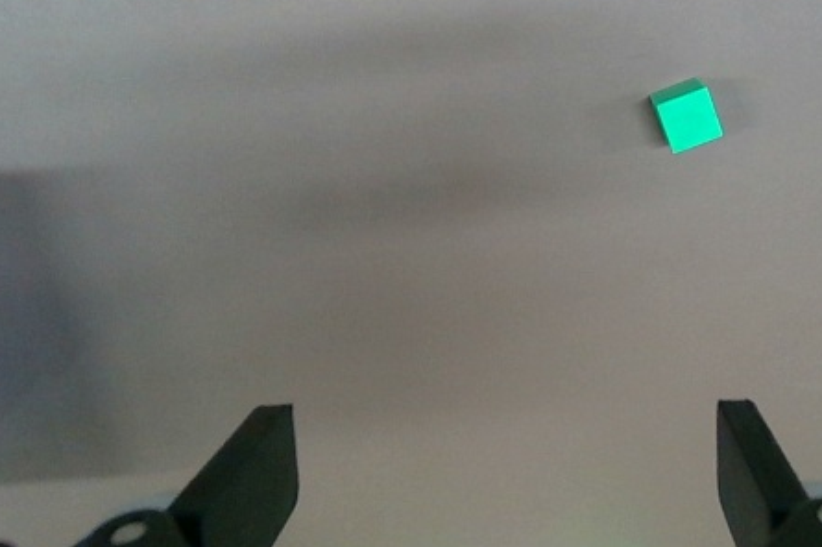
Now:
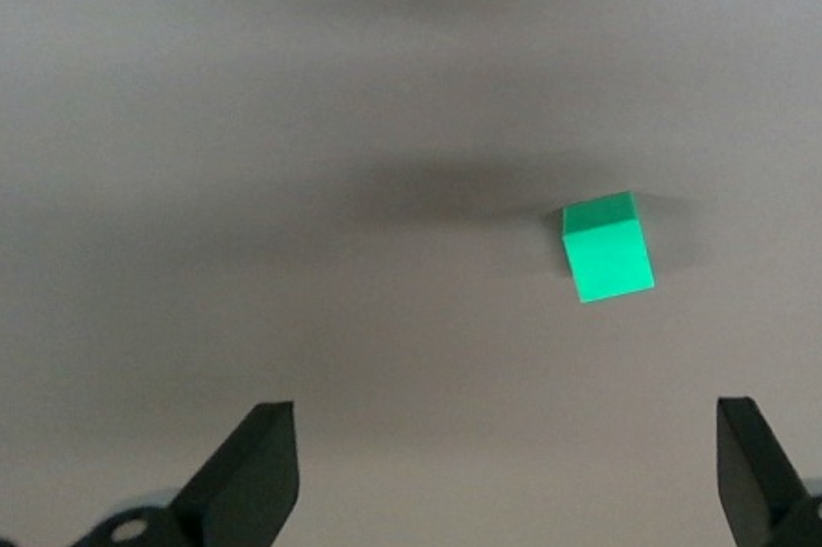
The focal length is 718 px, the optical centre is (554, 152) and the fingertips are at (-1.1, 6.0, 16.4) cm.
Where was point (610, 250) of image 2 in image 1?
[690, 112]
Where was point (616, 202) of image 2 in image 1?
[688, 84]
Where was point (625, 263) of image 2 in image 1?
[701, 120]
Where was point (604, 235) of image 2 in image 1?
[681, 102]
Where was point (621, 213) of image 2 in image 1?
[693, 87]
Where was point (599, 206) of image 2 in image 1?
[675, 88]
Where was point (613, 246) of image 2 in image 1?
[692, 108]
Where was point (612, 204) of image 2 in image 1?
[685, 85]
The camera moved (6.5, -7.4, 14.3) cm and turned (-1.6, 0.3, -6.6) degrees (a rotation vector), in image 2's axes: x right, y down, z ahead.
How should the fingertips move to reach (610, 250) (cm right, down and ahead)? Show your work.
In image 1: (690, 112)
Lens distortion: small
With the camera's turn undone = (690, 112) rotated by (1.6, -0.3, 6.6) degrees = (691, 108)
Shift in y = 108 - 250 = -142 px
Pixels from centre = 108 - 152 = -44 px
Depth = (focal length * move down - pixels from centre * move ahead) / shift = (718 * (-7.4) - (-44) * 14.3) / (-142) = (-5313.2 - (-629.2)) / (-142) = -4684 / (-142) = 33.0 cm
Right of the camera = (x - centre x) * depth / focal length = (610 - 554) * 33.0 / 718 = 2.6 cm
Down from the camera = (y - centre y) * depth / focal length = (250 - 152) * 33.0 / 718 = 4.5 cm
Offset = (right, down, depth) - fingertips = (2.6, 4.5, 33.0) - (-1.1, 6.0, 16.4) = (3.7, -1.5, 16.6) cm
Between the fingers? no
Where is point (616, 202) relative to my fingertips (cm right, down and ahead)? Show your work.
In image 1: (688, 84)
Lens distortion: small
With the camera's turn undone = (688, 84) rotated by (1.6, -0.3, 6.6) degrees = (693, 80)
Shift in y = 80 - 202 = -122 px
Pixels from centre = 80 - 152 = -72 px
Depth = (focal length * move down - pixels from centre * move ahead) / shift = (718 * (-7.4) - (-72) * 14.3) / (-122) = (-5313.2 - (-1029.6)) / (-122) = -4283.6 / (-122) = 35.1 cm
Right of the camera = (x - centre x) * depth / focal length = (616 - 554) * 35.1 / 718 = 3.0 cm
Down from the camera = (y - centre y) * depth / focal length = (202 - 152) * 35.1 / 718 = 2.4 cm
Offset = (right, down, depth) - fingertips = (3.0, 2.4, 35.1) - (-1.1, 6.0, 16.4) = (4.1, -3.6, 18.7) cm
Between the fingers? no
